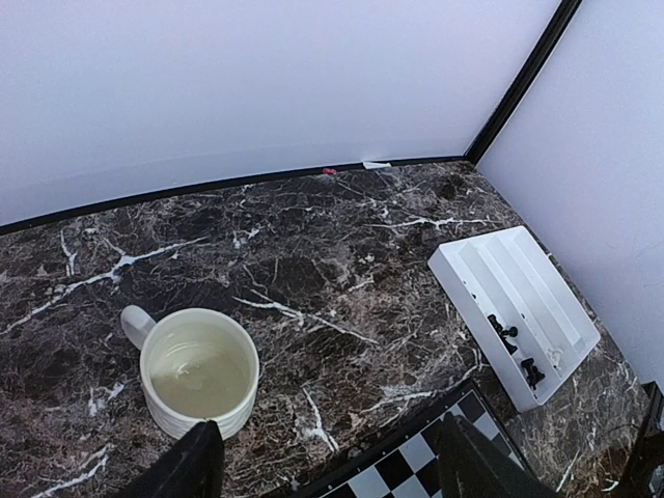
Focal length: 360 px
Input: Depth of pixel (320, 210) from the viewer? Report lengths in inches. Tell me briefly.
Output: The camera is separated from pixel (320, 210) by 20.0 inches.
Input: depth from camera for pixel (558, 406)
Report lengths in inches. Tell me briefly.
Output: Pixel (558, 406) appears at a camera distance of 16.3 inches.
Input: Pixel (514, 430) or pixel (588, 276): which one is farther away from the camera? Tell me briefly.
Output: Of pixel (514, 430) and pixel (588, 276), the camera is farther from pixel (588, 276).
